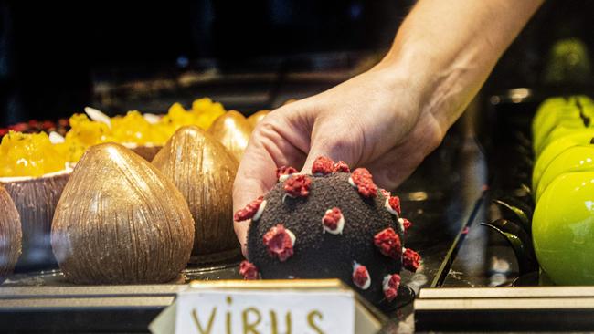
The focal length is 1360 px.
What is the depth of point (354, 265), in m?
0.542
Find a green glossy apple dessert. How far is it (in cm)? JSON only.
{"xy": [557, 114], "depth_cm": 88.4}
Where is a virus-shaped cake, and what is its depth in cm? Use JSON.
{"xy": [329, 232], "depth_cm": 53.8}
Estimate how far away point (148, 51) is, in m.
1.027
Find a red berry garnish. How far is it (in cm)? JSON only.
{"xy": [279, 242], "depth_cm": 54.0}
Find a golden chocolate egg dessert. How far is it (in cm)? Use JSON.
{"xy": [121, 222], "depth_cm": 60.4}
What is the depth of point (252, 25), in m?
1.016
